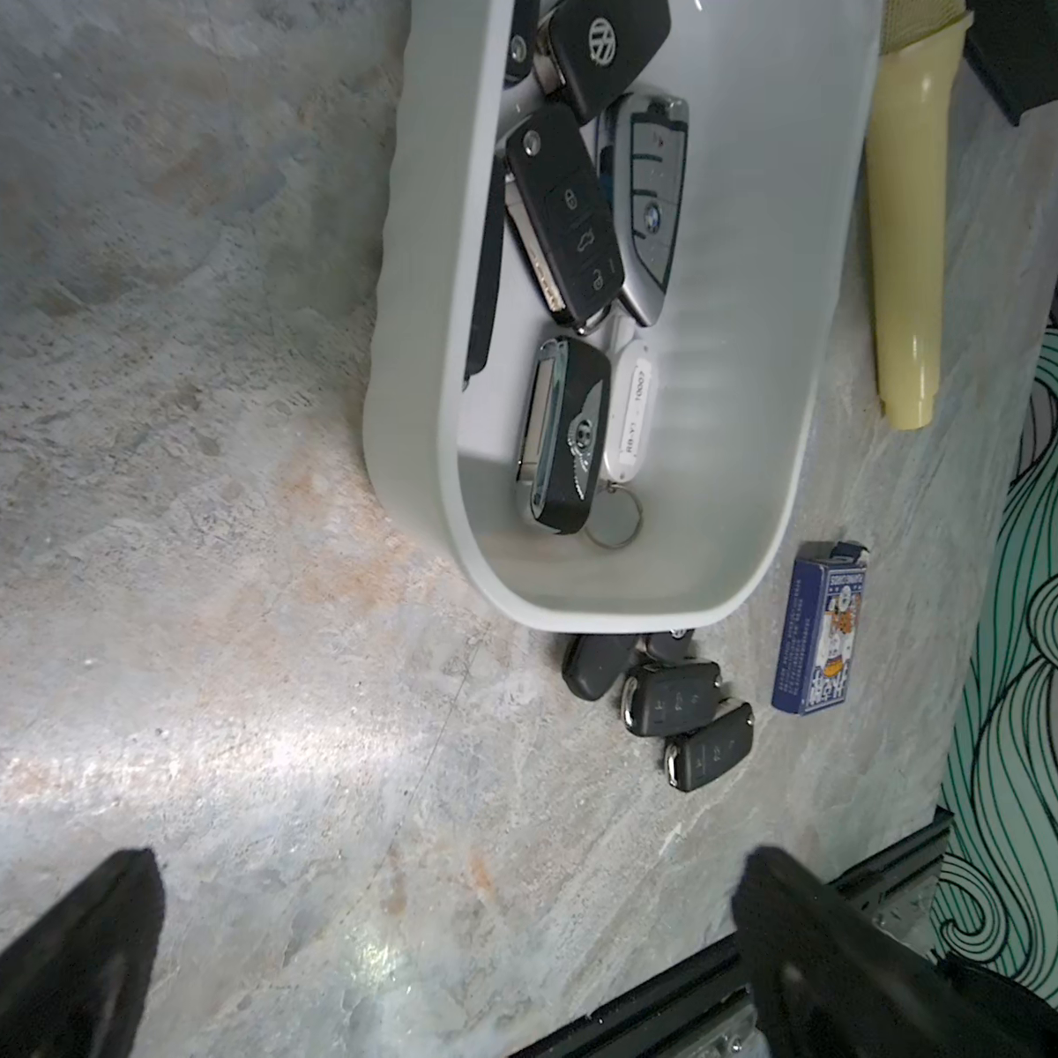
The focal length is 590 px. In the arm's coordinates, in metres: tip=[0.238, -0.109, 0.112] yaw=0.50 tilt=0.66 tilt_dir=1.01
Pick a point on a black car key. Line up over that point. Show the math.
Black car key: pixel (704, 755)
Where the gripper would land: (252, 663)
Offset right in the image ≈ 0.225 m
Offset up in the image ≈ -0.092 m
Image right, in the arm's axes = (cos(yaw), sin(yaw)) = (cos(0.50), sin(0.50)) = (0.878, 0.479)
Image up, in the arm's axes = (-sin(yaw), cos(yaw)) = (-0.479, 0.878)
Move = offset right · image right + offset up · image up = 0.225 · (0.878, 0.479) + (-0.092) · (-0.479, 0.878) = (0.242, 0.027) m
Target = tip + move = (0.238, -0.109) + (0.242, 0.027) = (0.480, -0.082) m
Distance to move = √(0.242² + 0.027²) = 0.244 m
Lined up to begin with (within 0.02 m)? 0.244 ≥ 0.02, so no
